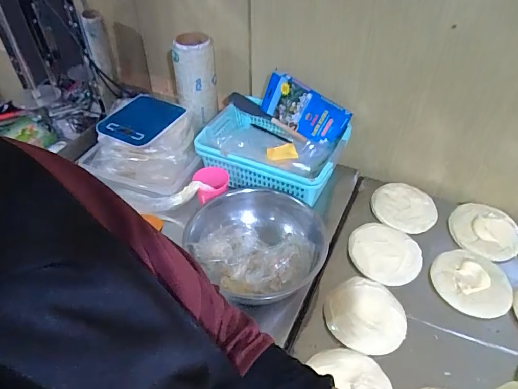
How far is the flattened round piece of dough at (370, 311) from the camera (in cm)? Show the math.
Edges: (324, 316), (406, 316)
Real size ≈ 15.1 cm
Size in pixels = 406 − 324 = 82 px
Focal length ≈ 380 px
Depth = focal length × real size ÷ size in pixels = 380 × 15.1 ÷ 82 = 70.0 cm
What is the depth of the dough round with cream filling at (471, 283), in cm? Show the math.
Edges: (431, 265), (512, 304)
Real size ≈ 17.7 cm
Size in pixels = √((512 − 431)² + (304 − 265)²) = 90 px
Depth = focal length × real size ÷ size in pixels = 380 × 17.7 ÷ 90 = 74.7 cm
